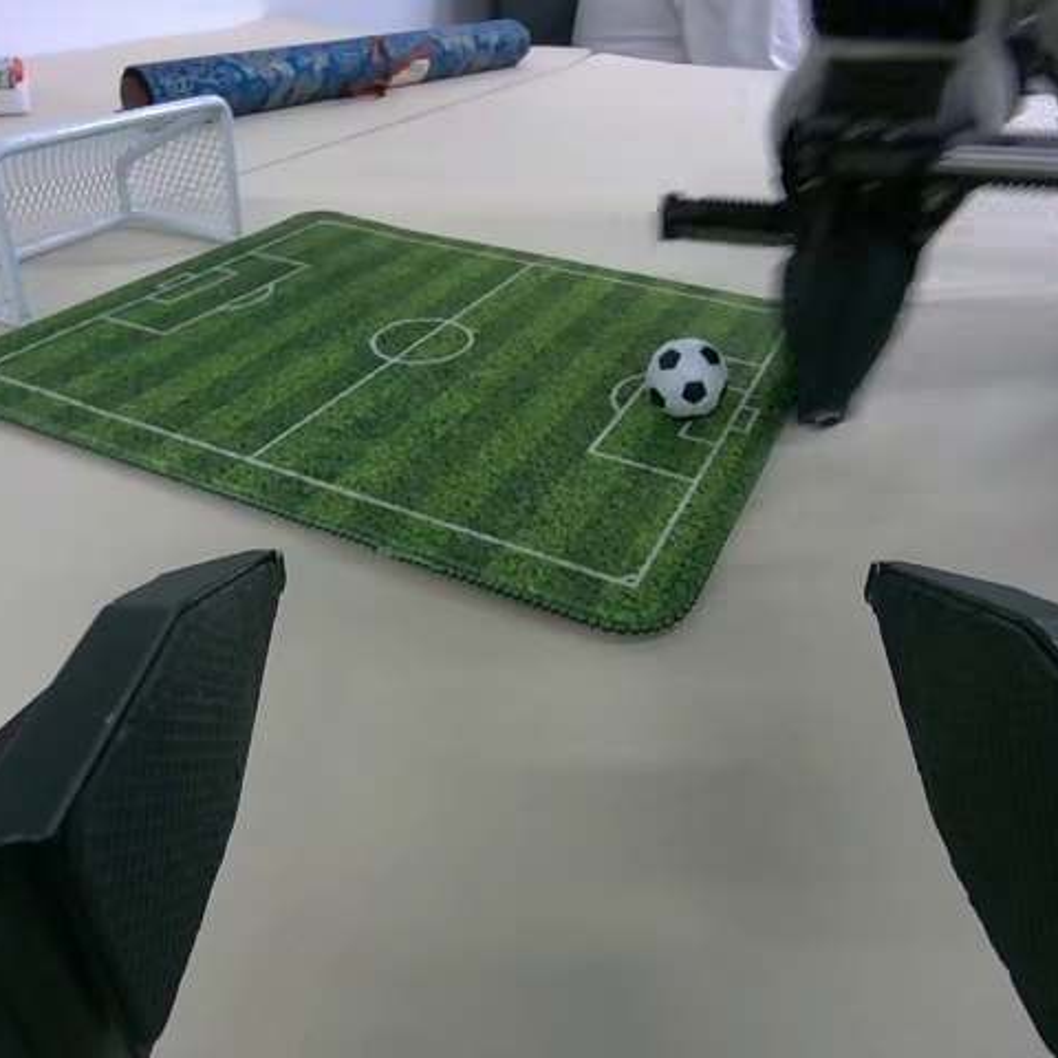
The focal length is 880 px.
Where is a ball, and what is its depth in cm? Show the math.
Location: (688, 378)
Edge pixels: (644, 378), (728, 378)
Size in the image = 728 - 644 = 84 px
True size: about 2.4 cm
Distance = focal length * true size / size in the image = 880 * 2.4 / 84 = 25.1 cm
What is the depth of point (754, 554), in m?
0.21
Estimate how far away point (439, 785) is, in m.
0.15
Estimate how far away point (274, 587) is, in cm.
10.0
